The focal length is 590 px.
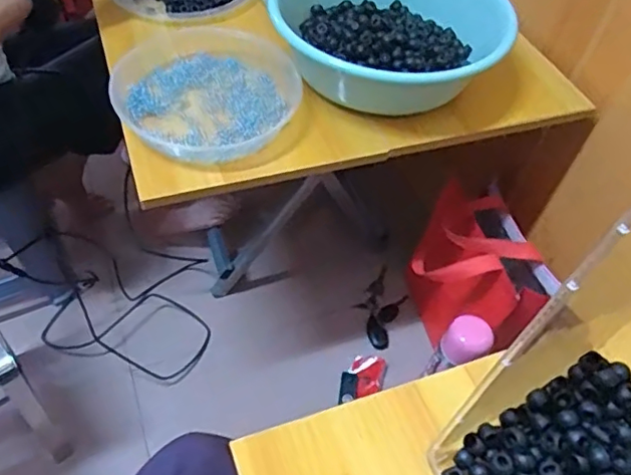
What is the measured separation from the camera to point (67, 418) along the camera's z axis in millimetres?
899

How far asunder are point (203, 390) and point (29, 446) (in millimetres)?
277

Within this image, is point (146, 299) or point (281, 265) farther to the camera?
point (281, 265)

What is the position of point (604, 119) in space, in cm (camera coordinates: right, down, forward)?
(35.1, -14.6, 74.8)

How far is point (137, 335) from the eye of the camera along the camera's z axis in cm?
100.6

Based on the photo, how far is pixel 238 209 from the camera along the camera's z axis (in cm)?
108.0

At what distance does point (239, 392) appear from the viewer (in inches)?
38.72

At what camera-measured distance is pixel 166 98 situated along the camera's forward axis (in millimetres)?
691

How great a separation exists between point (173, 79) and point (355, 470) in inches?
19.28

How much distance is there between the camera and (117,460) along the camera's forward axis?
2.892 feet

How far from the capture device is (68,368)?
948 millimetres

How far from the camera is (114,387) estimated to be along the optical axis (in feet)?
3.07

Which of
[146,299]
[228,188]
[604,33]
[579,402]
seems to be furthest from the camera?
[146,299]

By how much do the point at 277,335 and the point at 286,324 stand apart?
29 millimetres

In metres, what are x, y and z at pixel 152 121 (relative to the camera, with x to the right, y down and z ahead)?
(-0.192, -0.137, 0.672)

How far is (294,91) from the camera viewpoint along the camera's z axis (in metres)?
0.69

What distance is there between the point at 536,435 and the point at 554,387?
0.04m

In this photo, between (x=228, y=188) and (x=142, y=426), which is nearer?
(x=228, y=188)

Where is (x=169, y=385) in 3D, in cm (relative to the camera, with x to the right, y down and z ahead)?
(-24.7, 24.6, 96.8)

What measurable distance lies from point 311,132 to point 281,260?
1.688ft

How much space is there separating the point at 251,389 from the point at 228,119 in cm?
49.6

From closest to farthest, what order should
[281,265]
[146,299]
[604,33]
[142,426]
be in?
[604,33] → [142,426] → [146,299] → [281,265]

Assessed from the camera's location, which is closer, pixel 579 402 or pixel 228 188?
pixel 579 402
